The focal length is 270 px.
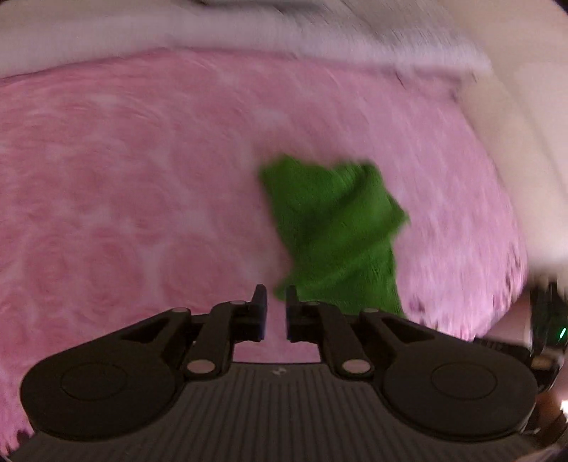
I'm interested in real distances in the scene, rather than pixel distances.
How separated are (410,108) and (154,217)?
81.9cm

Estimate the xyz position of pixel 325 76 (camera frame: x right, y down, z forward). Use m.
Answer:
(0.123, -0.424, 0.628)

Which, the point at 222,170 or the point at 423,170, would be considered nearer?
the point at 222,170

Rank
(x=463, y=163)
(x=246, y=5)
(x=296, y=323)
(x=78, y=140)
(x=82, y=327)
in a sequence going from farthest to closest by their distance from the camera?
1. (x=463, y=163)
2. (x=246, y=5)
3. (x=78, y=140)
4. (x=82, y=327)
5. (x=296, y=323)

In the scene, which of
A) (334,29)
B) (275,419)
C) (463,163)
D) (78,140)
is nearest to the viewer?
(275,419)

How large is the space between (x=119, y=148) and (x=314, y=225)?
0.36 meters

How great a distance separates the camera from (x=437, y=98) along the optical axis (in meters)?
0.87

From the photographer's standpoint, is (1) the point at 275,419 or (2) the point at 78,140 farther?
(2) the point at 78,140

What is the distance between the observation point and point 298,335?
0.329ft

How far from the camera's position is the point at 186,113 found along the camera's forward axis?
446mm

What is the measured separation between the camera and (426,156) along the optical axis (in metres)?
0.66

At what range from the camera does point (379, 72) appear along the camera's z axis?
2.351 ft

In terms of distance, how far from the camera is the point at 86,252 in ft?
1.01

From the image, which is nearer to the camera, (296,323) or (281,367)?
(281,367)

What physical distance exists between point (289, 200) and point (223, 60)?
0.39 meters

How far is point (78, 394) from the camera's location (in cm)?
4.1

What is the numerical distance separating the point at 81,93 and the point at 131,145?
214mm

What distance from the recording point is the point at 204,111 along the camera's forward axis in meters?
0.46

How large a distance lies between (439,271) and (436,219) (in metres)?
0.14

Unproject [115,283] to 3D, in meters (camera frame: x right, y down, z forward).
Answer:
(-0.227, 0.069, 0.311)

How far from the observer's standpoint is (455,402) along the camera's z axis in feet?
0.14

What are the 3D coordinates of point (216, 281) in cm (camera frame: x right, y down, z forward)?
(-9.0, 6.9, 36.3)
